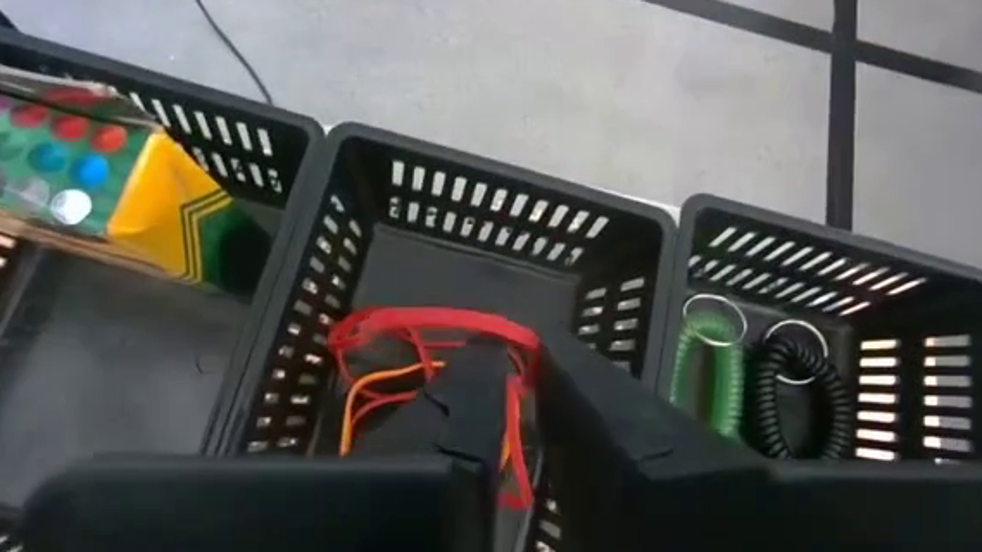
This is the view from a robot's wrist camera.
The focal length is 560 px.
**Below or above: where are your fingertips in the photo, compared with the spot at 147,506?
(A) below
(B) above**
B

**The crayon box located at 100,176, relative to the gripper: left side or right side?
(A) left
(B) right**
A

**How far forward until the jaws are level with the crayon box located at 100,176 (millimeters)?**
15 mm

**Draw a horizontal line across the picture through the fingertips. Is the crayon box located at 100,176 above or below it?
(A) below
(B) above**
B

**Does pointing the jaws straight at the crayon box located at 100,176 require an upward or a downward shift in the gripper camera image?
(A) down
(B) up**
B

